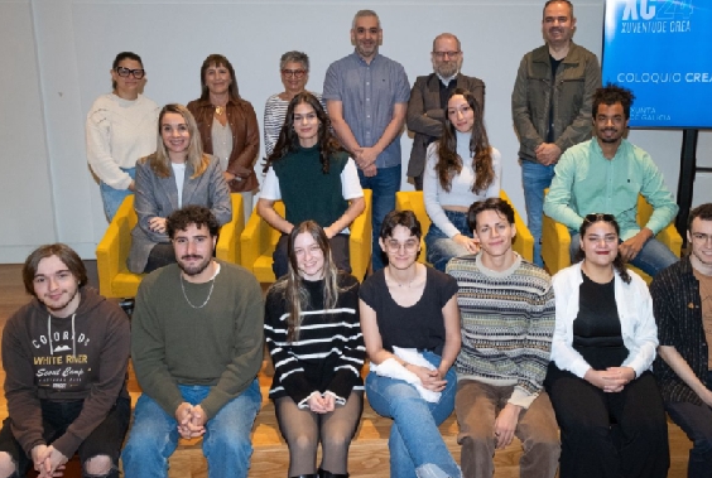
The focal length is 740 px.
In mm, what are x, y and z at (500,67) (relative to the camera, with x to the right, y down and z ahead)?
(1073, -1274, 5525)

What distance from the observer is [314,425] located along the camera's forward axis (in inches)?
111

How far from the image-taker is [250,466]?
3.01 metres

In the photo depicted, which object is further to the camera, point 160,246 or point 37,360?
point 160,246

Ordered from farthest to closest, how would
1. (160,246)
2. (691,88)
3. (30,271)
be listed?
(691,88)
(160,246)
(30,271)

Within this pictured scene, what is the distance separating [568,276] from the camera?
305cm

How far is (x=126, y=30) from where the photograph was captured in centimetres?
528

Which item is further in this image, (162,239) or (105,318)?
(162,239)

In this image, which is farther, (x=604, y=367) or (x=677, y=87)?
(x=677, y=87)

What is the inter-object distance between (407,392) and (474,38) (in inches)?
133

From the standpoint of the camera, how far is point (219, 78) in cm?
431

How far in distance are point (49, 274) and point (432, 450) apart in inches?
60.4

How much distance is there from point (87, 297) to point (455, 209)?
197 centimetres

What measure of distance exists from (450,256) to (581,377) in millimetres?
1012

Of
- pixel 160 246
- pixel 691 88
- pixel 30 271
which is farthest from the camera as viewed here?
pixel 691 88

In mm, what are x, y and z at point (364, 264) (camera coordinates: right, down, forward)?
(43, 133, 3922)

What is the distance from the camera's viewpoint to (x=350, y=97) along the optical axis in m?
4.50

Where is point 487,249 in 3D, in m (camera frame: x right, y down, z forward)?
(0.53, 0.04, 3.00)

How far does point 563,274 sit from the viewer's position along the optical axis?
3.07 m

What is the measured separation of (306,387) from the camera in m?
2.89

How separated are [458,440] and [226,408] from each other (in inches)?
35.4

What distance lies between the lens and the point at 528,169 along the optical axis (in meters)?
4.46

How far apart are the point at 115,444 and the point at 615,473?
1842mm
